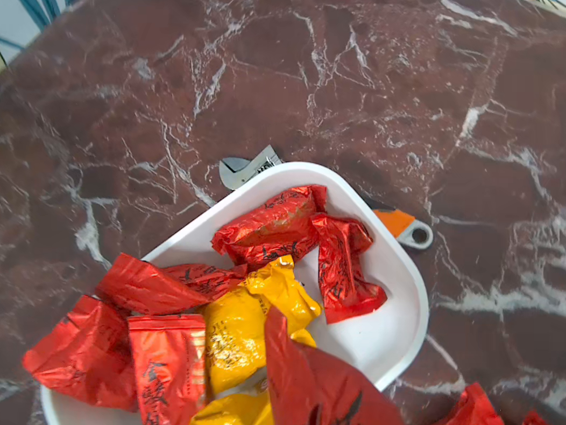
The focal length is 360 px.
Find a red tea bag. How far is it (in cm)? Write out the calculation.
Location: (353, 298)
Edge pixels: (335, 217), (358, 315)
Size in pixels = √((358 - 335)² + (315 - 217)²) = 101 px
Actual size ≈ 7.5 cm
Distance = focal length · actual size / size in pixels = 360 · 7.5 / 101 = 26.7 cm
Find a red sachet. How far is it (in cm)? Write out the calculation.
Location: (81, 362)
Edge pixels: (56, 325), (137, 405)
Size in pixels = √((137 - 56)² + (405 - 325)²) = 114 px
Actual size ≈ 7.7 cm
Distance = focal length · actual size / size in pixels = 360 · 7.7 / 114 = 24.3 cm
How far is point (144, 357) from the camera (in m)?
0.257
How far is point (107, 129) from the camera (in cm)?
37.4
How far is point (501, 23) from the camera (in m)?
0.387
